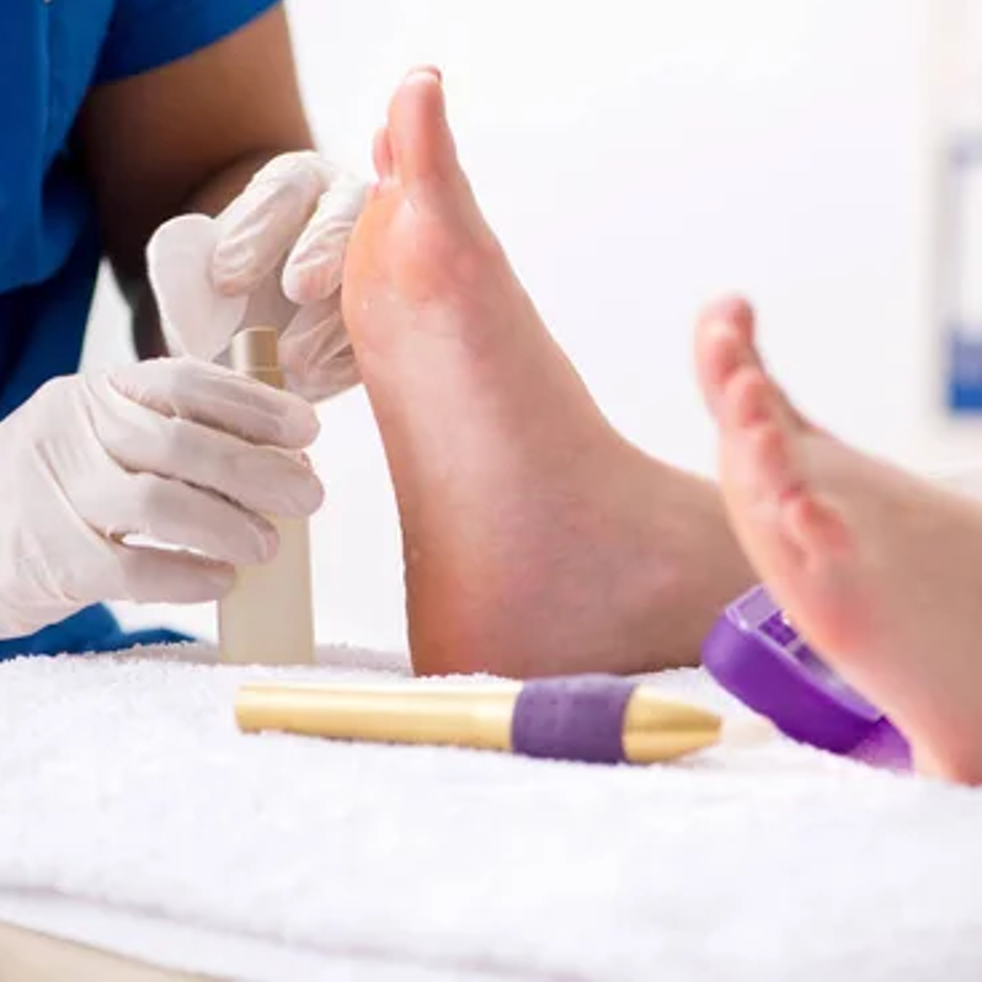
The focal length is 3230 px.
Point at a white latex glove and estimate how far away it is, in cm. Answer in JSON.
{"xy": [265, 270], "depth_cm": 141.2}
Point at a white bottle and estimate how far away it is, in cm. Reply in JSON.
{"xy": [281, 580], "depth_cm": 132.2}
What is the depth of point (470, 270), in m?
1.28
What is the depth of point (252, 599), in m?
1.31
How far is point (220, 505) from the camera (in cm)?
128.8
